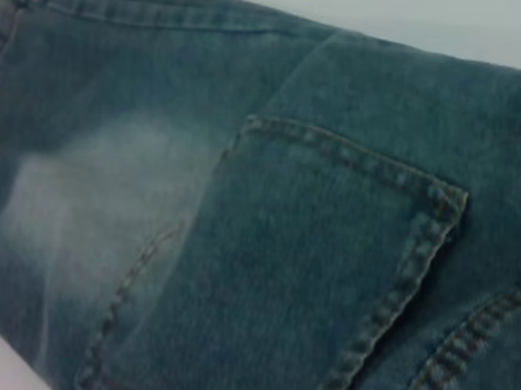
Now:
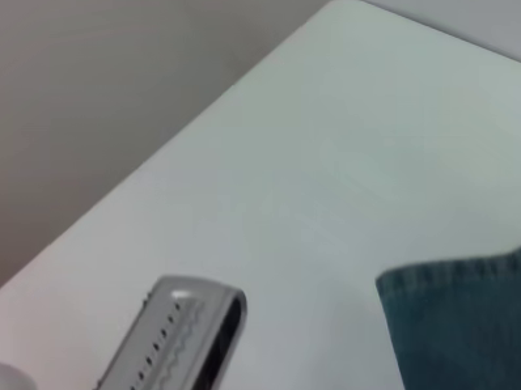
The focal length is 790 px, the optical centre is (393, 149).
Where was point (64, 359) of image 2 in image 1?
out of view
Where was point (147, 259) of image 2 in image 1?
out of view
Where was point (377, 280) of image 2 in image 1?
out of view
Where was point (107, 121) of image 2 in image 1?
out of view
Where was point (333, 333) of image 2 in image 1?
out of view
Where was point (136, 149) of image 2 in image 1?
out of view
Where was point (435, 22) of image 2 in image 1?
out of view
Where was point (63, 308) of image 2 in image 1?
out of view
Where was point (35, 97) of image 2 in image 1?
out of view
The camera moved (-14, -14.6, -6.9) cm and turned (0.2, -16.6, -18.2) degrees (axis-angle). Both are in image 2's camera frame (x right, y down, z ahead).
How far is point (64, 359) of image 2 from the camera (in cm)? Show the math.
In image 1: out of view, so can't triangulate
Depth ≈ 69.8 cm
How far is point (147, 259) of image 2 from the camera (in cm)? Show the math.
In image 1: out of view, so can't triangulate
Depth ≈ 74.2 cm
